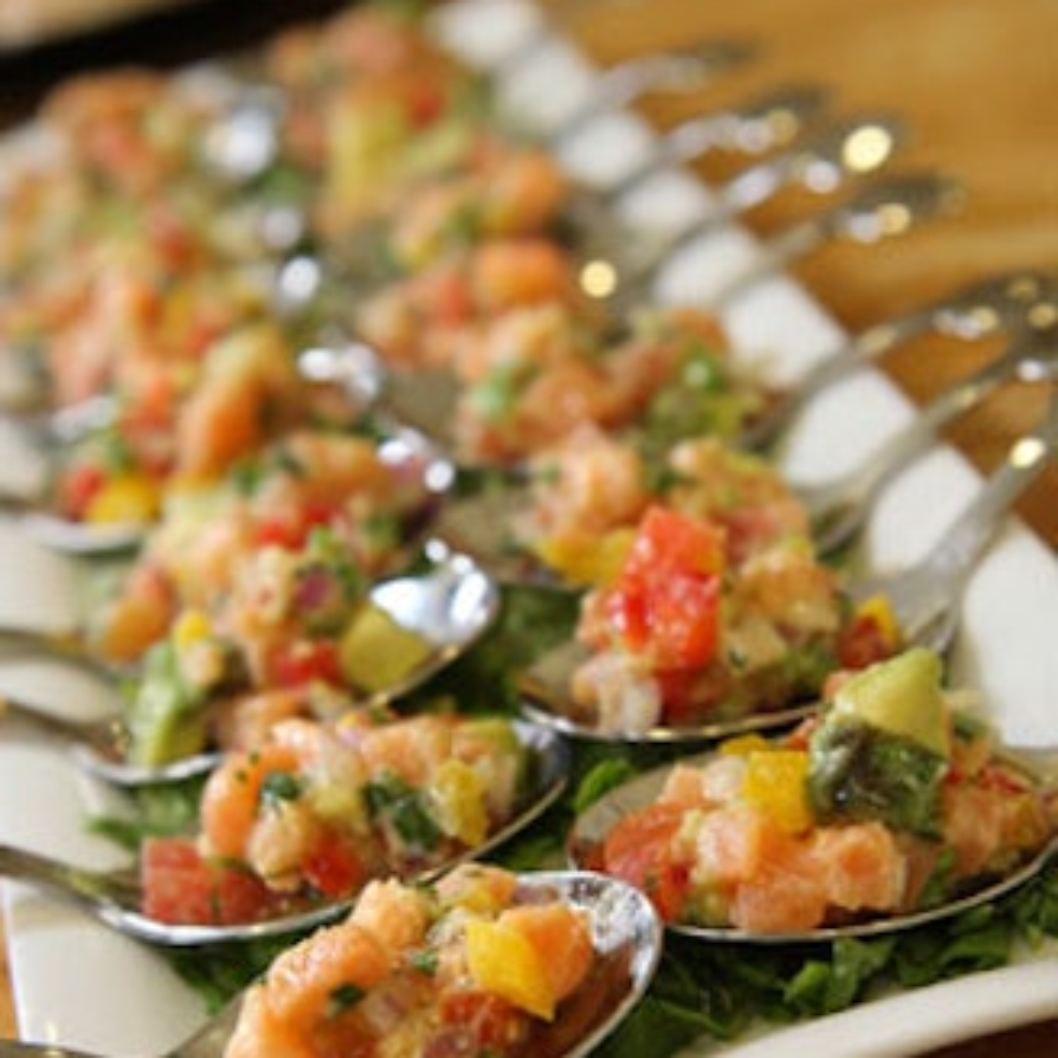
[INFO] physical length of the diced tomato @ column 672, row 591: 0.9 in
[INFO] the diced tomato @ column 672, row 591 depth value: 20.5 in
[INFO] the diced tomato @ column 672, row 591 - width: 0.6 in
